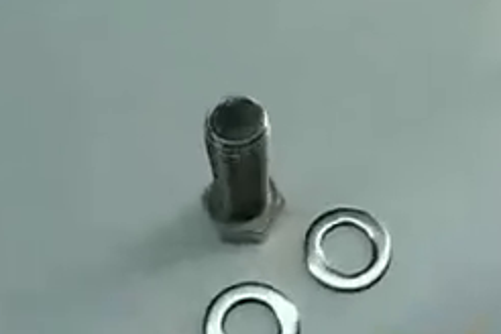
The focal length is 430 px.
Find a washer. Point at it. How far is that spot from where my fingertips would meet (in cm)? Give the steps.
Where the fingertips would meet: at (259, 331), depth ≈ 12.4 cm
Washer: at (255, 292), depth ≈ 16.3 cm
Ahead = object depth − fingertip depth = 16.3 − 12.4 = 3.9 cm
Right of the fingertips ≈ -0.2 cm
Down from the fingertips ≈ -0.1 cm
Straight-line distance = √(ahead² + right² + down²) = √(3.9² + (-0.2)² + (-0.1)²) = 3.9 cm
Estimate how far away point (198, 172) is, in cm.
18.9
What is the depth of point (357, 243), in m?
0.174
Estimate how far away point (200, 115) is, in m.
0.204
